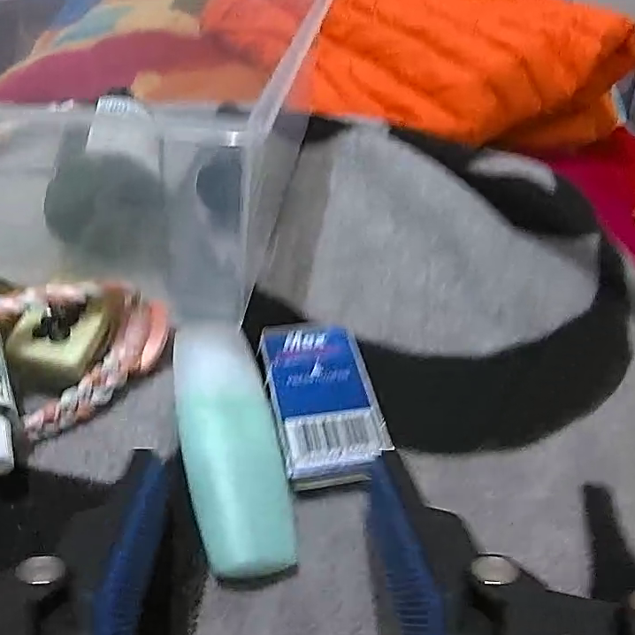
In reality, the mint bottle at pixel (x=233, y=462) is 2.4 cm wide.
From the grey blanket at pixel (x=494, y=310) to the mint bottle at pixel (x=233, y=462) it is 10.9 cm.
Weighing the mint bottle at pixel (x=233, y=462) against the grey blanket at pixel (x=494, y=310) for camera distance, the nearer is the mint bottle.
